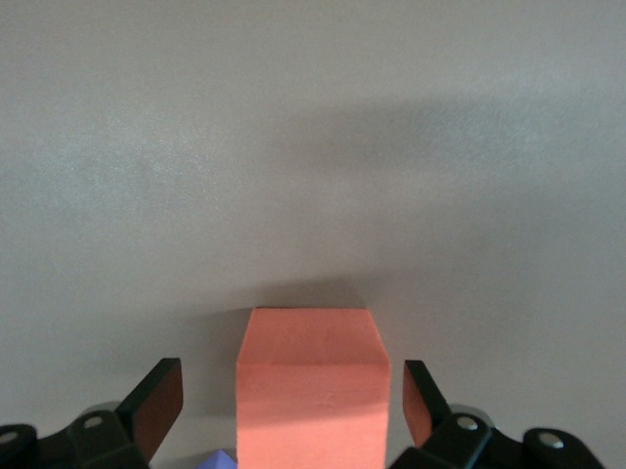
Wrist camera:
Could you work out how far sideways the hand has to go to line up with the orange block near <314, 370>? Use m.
Laterally, the orange block near <314, 370> lies away from the gripper tips by 0.010 metres to the right.

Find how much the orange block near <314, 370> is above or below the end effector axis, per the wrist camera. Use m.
Relative to where the jaws point in the wrist view, the orange block near <314, 370> is 0.012 metres up.

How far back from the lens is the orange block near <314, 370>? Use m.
The depth of the orange block near <314, 370> is 0.148 metres.

